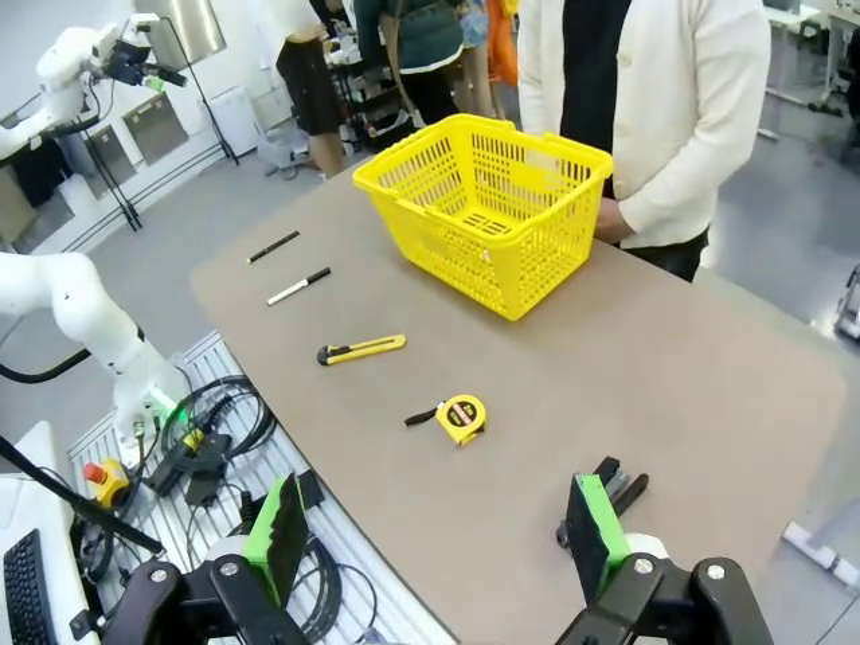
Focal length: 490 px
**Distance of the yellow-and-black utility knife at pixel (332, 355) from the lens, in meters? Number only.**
0.749

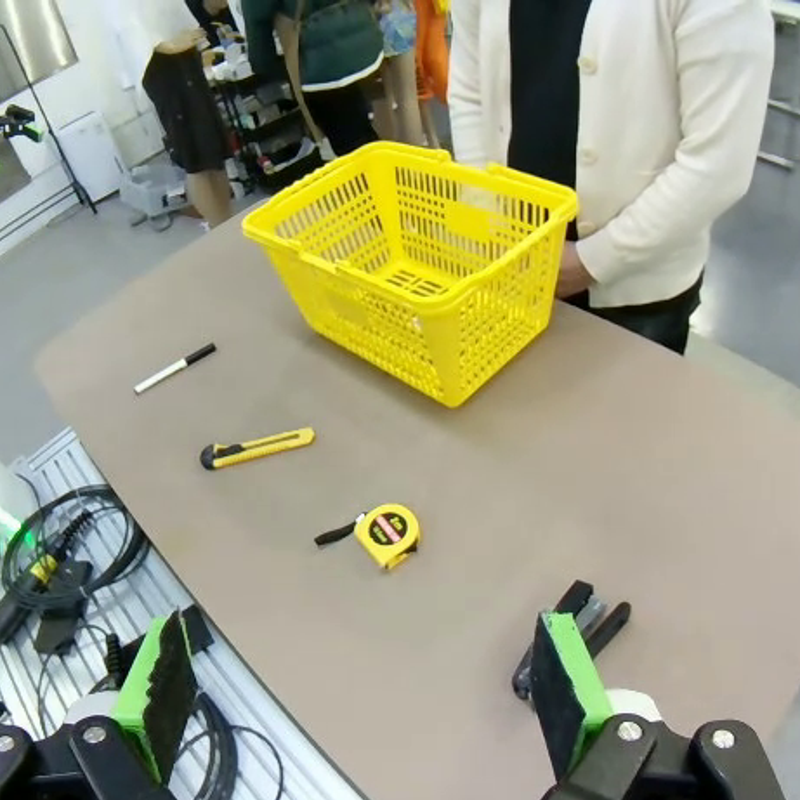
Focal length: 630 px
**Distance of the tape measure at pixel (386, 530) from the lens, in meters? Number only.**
0.617

